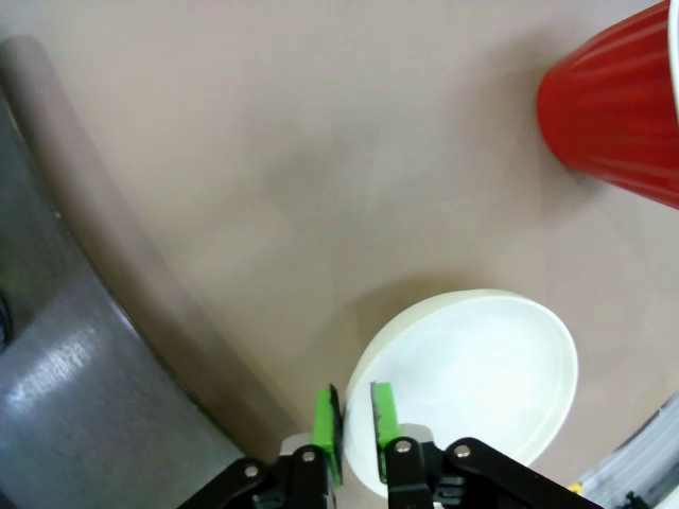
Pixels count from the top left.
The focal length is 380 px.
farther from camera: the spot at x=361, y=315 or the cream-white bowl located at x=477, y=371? spot at x=361, y=315
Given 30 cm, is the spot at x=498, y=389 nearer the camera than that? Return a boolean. true
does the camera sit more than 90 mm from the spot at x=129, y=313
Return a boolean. true
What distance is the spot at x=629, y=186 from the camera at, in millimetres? 124
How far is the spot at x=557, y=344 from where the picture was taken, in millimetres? 146
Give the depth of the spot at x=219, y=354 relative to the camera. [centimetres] 18.3
